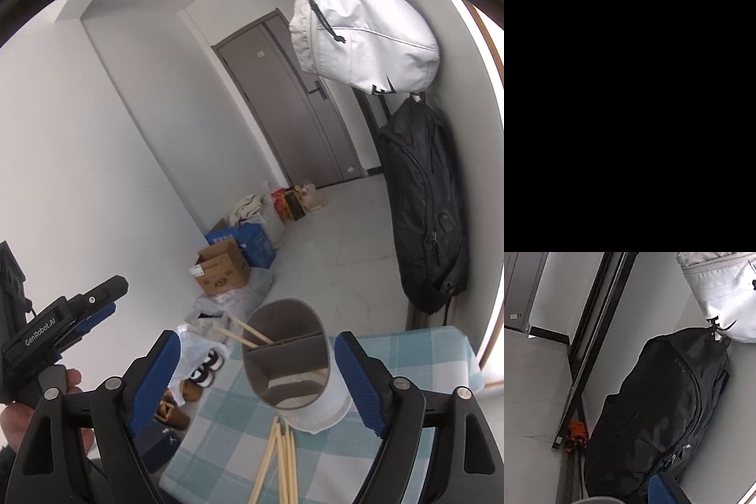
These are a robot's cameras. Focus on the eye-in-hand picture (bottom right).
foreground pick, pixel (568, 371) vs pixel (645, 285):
Pixel (645, 285).
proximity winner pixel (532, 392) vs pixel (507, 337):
Pixel (532, 392).
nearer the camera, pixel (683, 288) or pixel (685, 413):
Pixel (685, 413).
